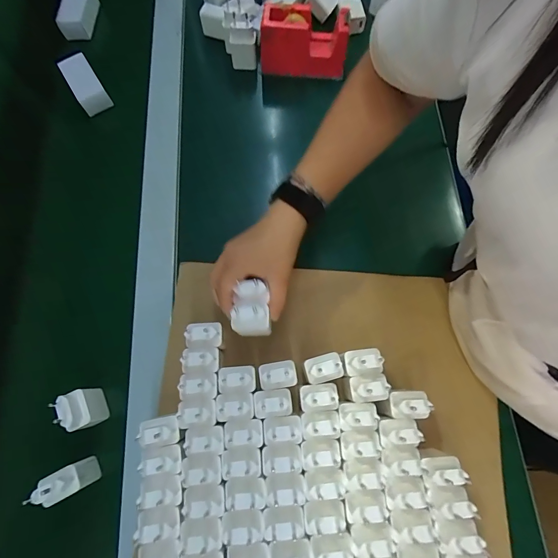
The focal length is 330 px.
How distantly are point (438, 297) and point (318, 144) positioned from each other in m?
0.246

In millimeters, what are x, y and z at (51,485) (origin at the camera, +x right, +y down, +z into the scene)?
(-224, 204, 324)

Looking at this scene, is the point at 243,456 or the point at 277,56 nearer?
the point at 243,456

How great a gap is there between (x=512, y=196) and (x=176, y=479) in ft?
1.209

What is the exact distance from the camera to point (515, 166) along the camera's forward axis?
18.2 cm

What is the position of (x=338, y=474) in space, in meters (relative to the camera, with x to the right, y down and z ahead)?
(0.059, 0.196, 0.329)

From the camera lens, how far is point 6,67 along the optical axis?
2.333ft

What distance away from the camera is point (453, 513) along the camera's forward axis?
30.0 cm

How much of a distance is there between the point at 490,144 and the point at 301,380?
305 millimetres

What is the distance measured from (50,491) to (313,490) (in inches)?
10.03

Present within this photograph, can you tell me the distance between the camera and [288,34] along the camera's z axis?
48.2 centimetres

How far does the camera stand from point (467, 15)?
0.180m

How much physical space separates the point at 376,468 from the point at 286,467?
0.091m

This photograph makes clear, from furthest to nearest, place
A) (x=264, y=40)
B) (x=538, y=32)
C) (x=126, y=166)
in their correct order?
(x=126, y=166), (x=264, y=40), (x=538, y=32)

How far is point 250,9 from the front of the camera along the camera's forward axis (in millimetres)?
518

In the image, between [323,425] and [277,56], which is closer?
[323,425]

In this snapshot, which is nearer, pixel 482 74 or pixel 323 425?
pixel 482 74

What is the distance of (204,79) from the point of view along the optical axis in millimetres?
677

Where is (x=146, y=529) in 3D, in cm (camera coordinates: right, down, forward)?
(-12.0, 22.8, 29.8)

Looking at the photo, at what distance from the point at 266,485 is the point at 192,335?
167 millimetres

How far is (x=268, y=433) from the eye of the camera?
0.324 metres

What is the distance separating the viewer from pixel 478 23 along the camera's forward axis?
176 mm

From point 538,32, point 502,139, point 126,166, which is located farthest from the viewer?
point 126,166
